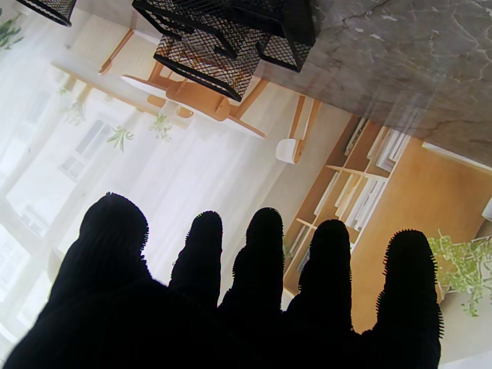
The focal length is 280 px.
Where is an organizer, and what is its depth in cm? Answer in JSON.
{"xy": [229, 41], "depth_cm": 28.4}
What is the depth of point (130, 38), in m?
0.715
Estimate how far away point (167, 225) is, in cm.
55.3
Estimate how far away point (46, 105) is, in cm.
72.2
